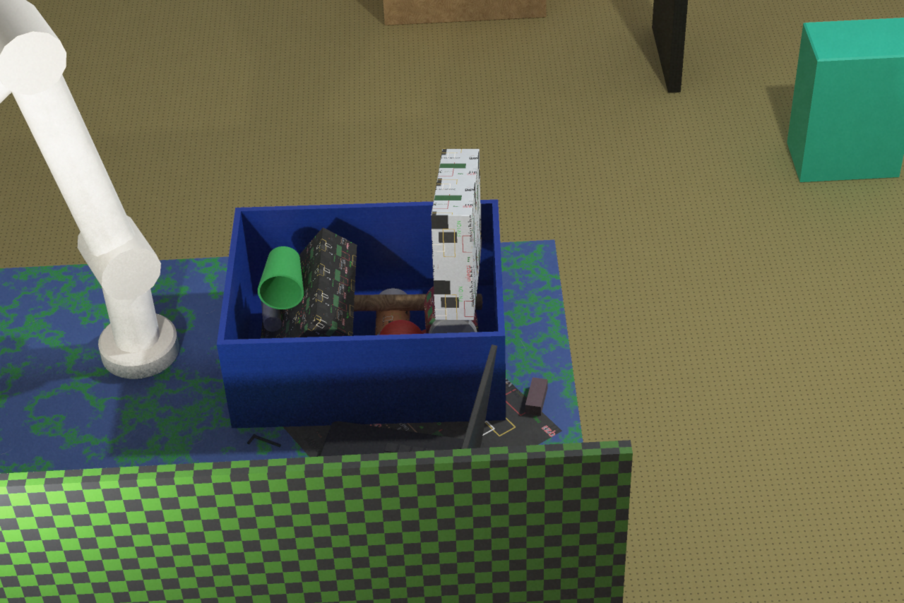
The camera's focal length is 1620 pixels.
<question>Give an estimate of the overall length of the cup. A rough figure will do.</question>
<answer>0.1 m</answer>
<question>If you stretched a string from the block at (536, 396) straight to the cup at (282, 279), how long would it be? A rough figure will do.</question>
<answer>0.4 m</answer>
<question>Is the cup small enough across to fit a 0.1 m opening?</question>
<answer>Yes</answer>
